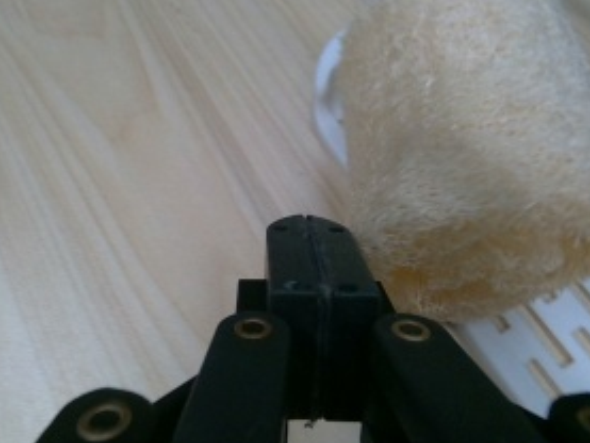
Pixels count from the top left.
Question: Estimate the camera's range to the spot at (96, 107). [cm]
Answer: 16.8 cm

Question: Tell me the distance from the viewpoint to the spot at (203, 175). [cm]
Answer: 15.9 cm

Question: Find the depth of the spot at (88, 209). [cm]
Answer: 15.1 cm

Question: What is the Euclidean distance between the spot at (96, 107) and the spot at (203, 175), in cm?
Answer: 5.1 cm

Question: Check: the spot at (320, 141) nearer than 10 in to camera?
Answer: Yes

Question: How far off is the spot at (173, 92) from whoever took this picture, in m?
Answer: 0.172 m

